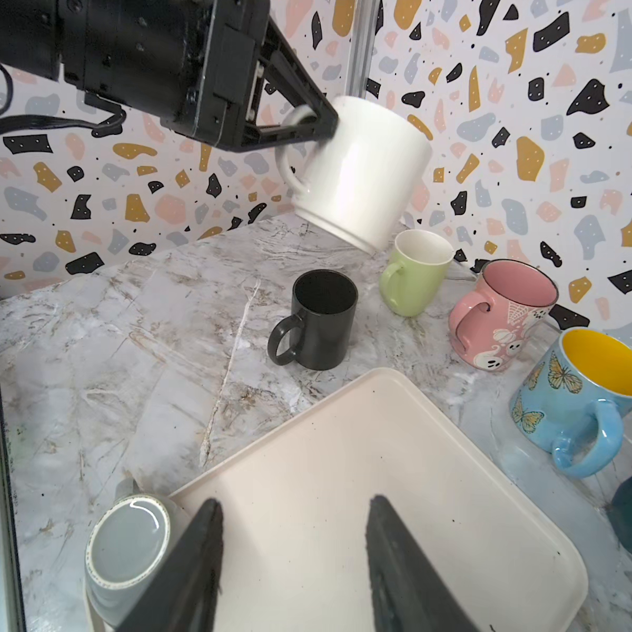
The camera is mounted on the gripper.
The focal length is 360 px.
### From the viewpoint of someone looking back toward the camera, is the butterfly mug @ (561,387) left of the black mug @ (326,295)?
yes

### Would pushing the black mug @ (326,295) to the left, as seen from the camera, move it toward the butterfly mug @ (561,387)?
no

